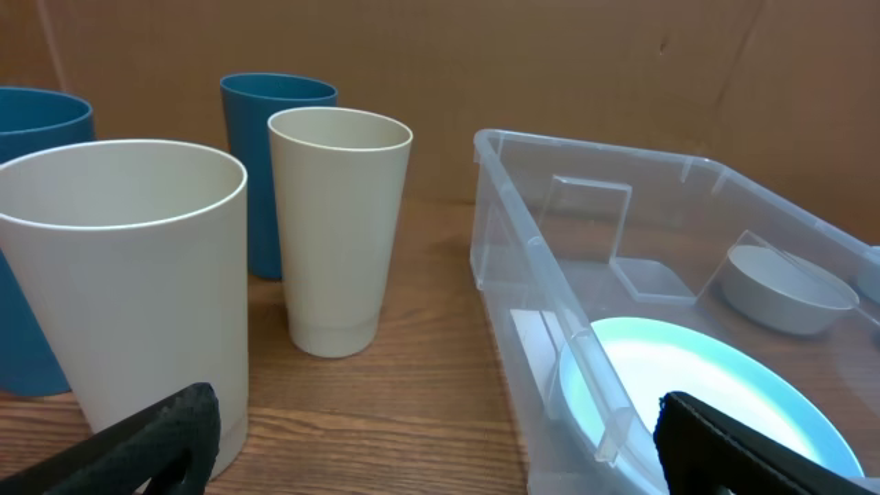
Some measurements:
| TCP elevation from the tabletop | 17.1 cm |
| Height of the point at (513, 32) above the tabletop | 22.1 cm |
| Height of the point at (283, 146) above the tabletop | 16.0 cm |
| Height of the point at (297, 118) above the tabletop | 16.0 cm |
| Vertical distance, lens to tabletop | 24.6 cm |
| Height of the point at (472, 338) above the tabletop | 0.0 cm |
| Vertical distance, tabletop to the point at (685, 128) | 14.3 cm |
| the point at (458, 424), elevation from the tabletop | 0.0 cm |
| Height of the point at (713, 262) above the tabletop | 4.4 cm |
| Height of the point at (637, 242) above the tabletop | 3.2 cm |
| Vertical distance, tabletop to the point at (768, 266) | 7.7 cm |
